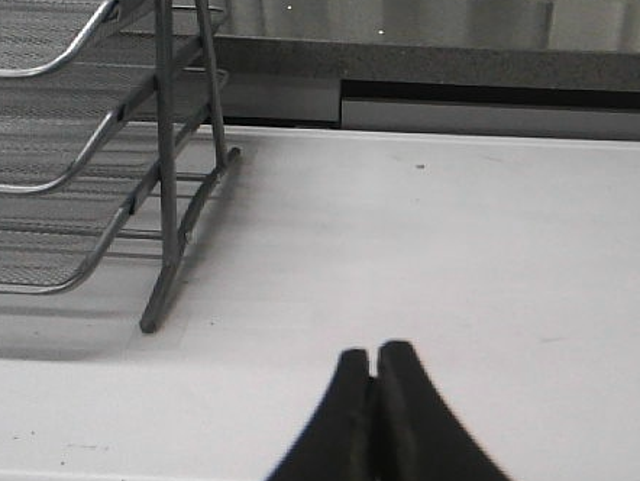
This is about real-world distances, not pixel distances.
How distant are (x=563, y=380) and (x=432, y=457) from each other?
35.1cm

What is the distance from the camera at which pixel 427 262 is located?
1.684 feet

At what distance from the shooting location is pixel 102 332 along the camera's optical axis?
44.3 cm

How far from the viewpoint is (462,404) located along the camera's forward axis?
386mm

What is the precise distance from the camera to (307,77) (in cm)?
71.8

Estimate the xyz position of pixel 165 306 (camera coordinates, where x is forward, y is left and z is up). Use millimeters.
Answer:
(465, 98, -42)

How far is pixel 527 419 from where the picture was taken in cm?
37.7

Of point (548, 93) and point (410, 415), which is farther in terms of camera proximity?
point (548, 93)

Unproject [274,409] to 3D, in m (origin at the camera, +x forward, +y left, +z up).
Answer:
(0.385, 0.024, -0.089)

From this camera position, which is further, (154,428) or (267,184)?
(267,184)

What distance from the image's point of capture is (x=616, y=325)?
1.466ft

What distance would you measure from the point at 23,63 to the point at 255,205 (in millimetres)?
246

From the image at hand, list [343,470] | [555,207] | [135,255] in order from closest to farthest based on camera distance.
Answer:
1. [343,470]
2. [135,255]
3. [555,207]

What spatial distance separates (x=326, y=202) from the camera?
1.964 feet

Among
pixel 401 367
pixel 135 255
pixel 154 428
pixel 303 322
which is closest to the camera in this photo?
pixel 401 367

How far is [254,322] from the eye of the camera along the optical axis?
1.483 ft

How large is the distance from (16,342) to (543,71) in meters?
0.523

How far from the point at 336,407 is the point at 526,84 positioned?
66.4cm

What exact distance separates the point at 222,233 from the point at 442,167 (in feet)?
0.751

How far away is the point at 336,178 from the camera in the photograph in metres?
0.638

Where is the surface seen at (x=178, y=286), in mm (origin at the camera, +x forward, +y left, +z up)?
(487, 94, -30)

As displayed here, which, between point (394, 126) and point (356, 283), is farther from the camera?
point (394, 126)

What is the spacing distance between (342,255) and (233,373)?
145 mm
